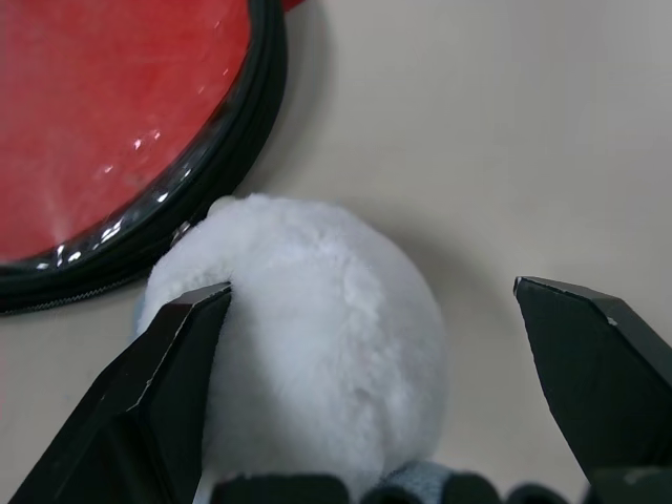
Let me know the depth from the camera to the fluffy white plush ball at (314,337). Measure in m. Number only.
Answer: 0.080
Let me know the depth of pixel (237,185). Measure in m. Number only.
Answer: 0.152
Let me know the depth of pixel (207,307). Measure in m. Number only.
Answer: 0.081
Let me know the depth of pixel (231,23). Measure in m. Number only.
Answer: 0.153
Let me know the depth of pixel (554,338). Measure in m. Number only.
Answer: 0.085
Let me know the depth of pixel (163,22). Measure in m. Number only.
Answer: 0.158
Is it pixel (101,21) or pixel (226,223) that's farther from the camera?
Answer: pixel (101,21)
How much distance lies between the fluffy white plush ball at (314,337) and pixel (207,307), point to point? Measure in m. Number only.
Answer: 0.022
